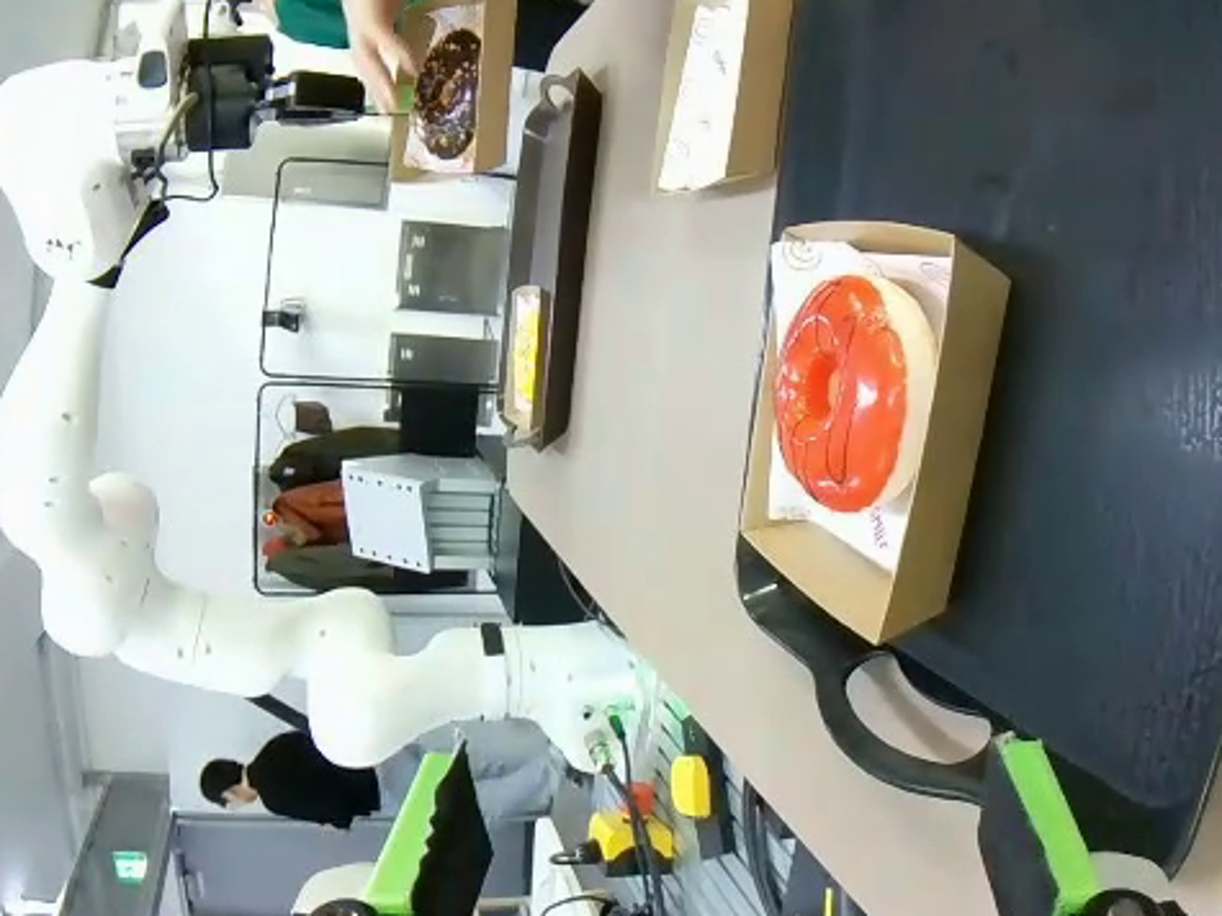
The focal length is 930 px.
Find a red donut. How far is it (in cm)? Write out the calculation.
Pixel: (857, 346)
Edge pixels: (838, 511), (865, 278)
Apparent span = √((865 − 838)² + (511 − 278)²) = 235 px
Actual span ≈ 8.9 cm
Depth = focal length × actual span ÷ apparent span = 930 × 8.9 ÷ 235 = 35.2 cm
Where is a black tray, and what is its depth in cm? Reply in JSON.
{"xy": [1058, 63], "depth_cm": 28.2}
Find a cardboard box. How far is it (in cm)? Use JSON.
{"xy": [870, 600], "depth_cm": 34.4}
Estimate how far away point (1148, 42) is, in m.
0.244
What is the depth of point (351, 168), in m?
3.914
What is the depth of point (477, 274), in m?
4.189
